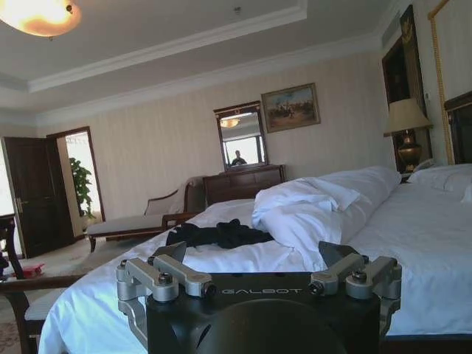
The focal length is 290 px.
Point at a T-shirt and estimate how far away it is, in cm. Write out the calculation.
Location: (220, 234)
Opposite edges: (167, 238), (264, 231)
Apparent span = √((264 − 167)² + (238 − 231)²) = 97 px
Real span ≈ 41.6 cm
Distance from the camera = focal length × real span / apparent span = 290 × 41.6 / 97 = 124.4 cm
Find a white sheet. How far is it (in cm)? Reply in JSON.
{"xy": [428, 236], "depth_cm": 99.0}
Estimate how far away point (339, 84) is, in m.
4.16
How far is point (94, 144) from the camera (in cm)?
508.1
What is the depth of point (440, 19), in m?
2.40
